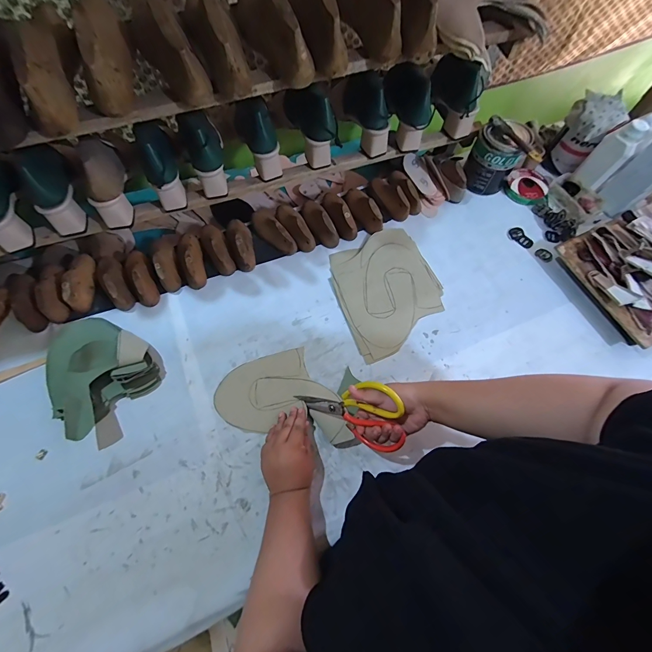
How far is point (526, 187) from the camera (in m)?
0.80
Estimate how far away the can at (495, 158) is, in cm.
76.6
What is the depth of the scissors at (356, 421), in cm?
55.3
